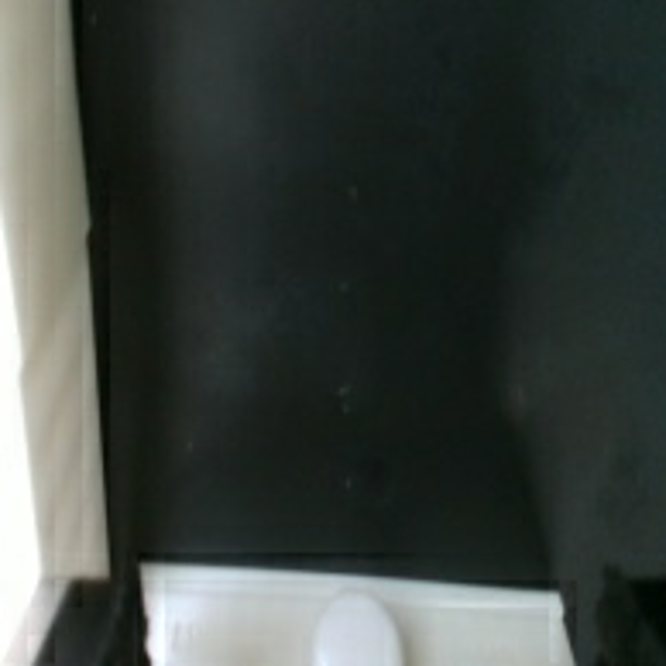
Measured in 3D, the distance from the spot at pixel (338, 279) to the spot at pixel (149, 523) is 61 mm.
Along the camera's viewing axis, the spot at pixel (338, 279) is 118 mm out.
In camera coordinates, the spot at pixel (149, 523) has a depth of 137 mm.
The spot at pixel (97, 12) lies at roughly 101 mm from the camera.
